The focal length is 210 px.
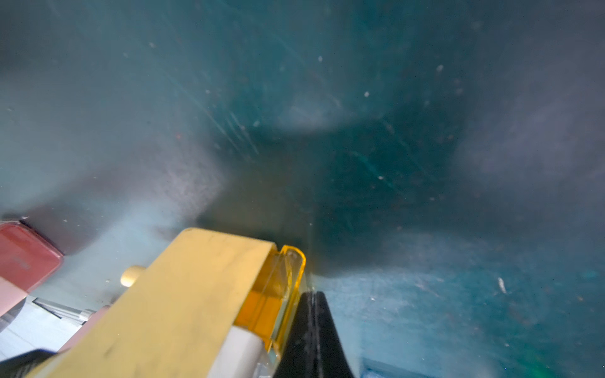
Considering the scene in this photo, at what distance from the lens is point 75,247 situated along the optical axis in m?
0.192

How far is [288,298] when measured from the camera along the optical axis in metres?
0.085

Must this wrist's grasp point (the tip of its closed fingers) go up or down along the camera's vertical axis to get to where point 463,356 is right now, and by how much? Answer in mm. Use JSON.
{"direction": "down", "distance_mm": 29}

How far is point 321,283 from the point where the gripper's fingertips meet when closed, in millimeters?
15

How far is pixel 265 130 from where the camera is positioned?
0.226ft

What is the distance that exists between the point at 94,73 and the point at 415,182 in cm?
11.5

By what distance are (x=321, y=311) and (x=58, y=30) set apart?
129 mm

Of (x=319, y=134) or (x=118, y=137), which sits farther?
(x=118, y=137)

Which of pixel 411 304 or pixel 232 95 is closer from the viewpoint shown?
pixel 232 95

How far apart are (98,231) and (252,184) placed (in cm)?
15.3

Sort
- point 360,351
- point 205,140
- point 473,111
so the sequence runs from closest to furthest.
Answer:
point 473,111 < point 205,140 < point 360,351

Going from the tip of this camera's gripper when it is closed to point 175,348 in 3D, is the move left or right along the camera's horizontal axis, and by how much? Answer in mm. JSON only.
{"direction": "left", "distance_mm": 41}

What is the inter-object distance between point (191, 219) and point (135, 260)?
0.099m

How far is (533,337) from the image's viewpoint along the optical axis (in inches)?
3.33

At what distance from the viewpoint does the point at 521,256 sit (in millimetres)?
67

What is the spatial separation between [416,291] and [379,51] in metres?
0.087

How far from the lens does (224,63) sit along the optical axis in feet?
0.199

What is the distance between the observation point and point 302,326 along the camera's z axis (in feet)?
0.236

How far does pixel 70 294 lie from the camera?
33.2 centimetres

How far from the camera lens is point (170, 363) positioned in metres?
0.064

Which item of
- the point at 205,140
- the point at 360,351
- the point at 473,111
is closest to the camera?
the point at 473,111

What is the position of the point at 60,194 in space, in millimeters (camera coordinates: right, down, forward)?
(-160, 5, 139)

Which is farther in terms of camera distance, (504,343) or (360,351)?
(360,351)

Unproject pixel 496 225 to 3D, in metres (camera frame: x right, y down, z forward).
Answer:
(0.057, 0.011, 0.063)

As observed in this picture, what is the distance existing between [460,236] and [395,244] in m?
0.020

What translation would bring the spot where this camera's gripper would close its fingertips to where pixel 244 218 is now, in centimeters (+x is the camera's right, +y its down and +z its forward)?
(-2.8, -3.7, 0.2)

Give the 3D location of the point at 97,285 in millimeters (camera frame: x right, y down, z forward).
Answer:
(-243, 108, 248)
